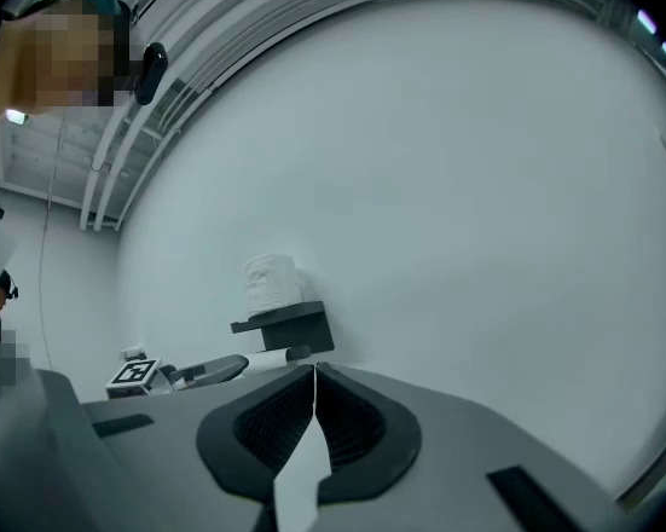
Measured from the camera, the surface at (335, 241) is 36.6 cm away.
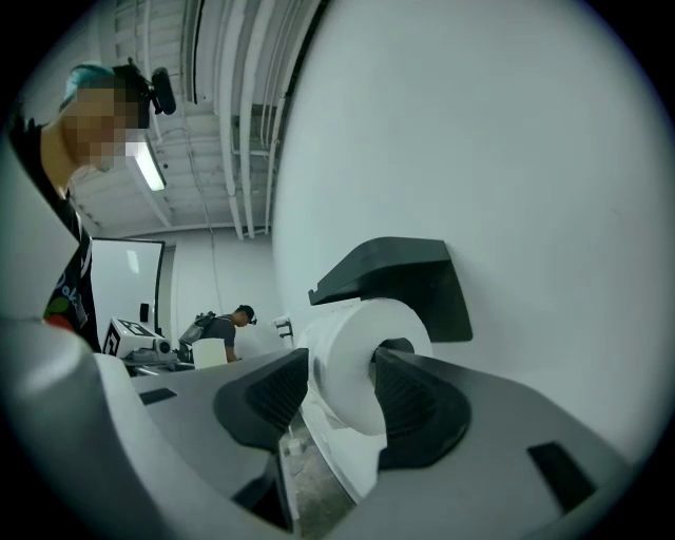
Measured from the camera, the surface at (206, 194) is 160.8 cm away.
